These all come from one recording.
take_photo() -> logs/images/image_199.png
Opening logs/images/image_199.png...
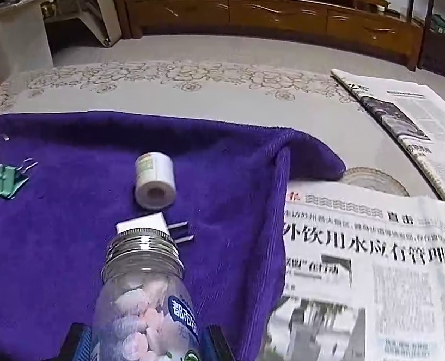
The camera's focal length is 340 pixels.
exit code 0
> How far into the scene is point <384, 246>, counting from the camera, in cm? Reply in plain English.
The camera depth at point <384, 246> is 22.6 centimetres.
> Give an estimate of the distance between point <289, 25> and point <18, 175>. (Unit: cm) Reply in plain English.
The straight-line distance between point <289, 25> and point <18, 175> is 189.7 centimetres.
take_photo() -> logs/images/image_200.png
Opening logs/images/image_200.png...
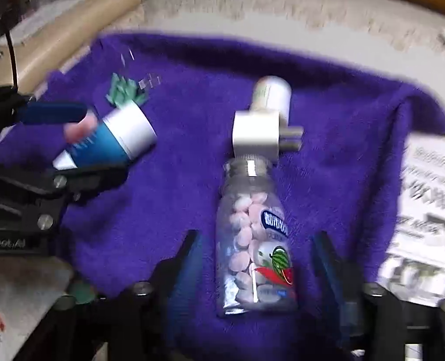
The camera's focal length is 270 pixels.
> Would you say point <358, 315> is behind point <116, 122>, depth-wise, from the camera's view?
No
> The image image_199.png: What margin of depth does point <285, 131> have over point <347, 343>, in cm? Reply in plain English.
Seen from the camera, point <285, 131> lies further off than point <347, 343> by about 7.7 centimetres.
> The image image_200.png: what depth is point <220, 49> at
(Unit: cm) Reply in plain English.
The depth of point <220, 49> is 22.4 centimetres.
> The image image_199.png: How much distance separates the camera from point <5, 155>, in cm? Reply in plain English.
The photo places point <5, 155> at a depth of 29.2 centimetres.
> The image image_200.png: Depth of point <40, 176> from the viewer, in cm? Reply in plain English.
Along the camera's viewing axis, point <40, 176> is 11.2 centimetres out.
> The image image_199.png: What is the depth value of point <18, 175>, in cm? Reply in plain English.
Looking through the camera, point <18, 175> is about 25.2 centimetres away.
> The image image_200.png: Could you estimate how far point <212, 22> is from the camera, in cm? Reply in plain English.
The camera is separated from point <212, 22> by 32.6 centimetres.
